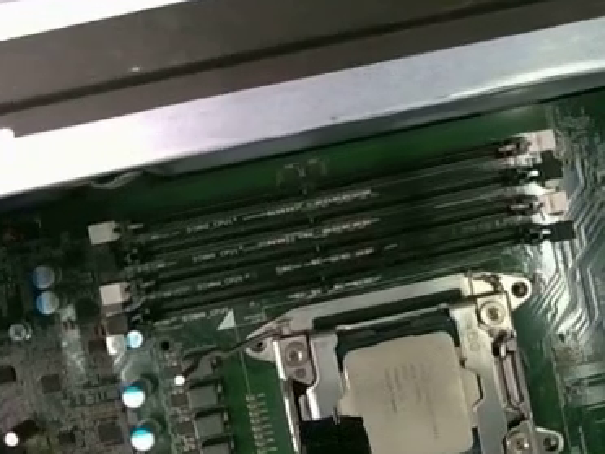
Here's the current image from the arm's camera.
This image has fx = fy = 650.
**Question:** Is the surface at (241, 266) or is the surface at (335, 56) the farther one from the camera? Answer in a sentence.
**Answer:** The farther one is the surface at (241, 266).

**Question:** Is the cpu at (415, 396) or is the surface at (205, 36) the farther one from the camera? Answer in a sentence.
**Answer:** The farther one is the cpu at (415, 396).

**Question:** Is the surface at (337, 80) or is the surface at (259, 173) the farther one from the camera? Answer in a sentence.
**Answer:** The farther one is the surface at (259, 173).

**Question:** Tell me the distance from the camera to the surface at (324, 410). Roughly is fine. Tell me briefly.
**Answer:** 22 cm, roughly.

